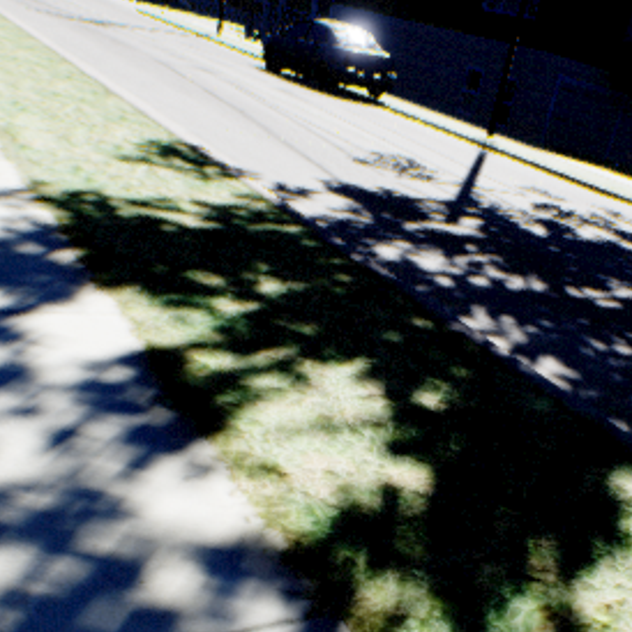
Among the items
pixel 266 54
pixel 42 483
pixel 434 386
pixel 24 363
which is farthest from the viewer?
pixel 266 54

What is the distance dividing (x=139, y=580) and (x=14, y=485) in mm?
581

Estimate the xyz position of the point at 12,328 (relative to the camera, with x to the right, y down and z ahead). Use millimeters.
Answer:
(-1271, 101, 3482)

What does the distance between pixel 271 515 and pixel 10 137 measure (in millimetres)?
5685

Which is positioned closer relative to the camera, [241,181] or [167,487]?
[167,487]

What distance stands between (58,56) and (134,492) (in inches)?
503

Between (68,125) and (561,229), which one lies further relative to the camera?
(561,229)

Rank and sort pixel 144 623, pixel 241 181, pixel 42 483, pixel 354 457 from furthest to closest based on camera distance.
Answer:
pixel 241 181 > pixel 354 457 > pixel 42 483 > pixel 144 623

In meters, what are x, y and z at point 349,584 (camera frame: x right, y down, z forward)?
(0.10, 0.80, 2.11)

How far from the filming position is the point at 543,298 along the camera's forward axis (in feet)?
20.4

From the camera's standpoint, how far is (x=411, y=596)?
2.09m

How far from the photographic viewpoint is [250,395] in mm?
3233

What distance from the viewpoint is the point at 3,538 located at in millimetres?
2121

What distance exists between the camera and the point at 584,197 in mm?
13761

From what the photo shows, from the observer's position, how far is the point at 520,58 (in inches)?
1045

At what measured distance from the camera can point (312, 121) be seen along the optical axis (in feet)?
48.6

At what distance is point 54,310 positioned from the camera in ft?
12.3

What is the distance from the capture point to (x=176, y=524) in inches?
90.2

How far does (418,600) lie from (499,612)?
0.26m

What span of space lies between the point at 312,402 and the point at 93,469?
41.1 inches

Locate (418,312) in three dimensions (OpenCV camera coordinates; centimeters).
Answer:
(67, 0, 480)

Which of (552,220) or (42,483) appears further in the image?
(552,220)

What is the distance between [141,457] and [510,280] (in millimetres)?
4677
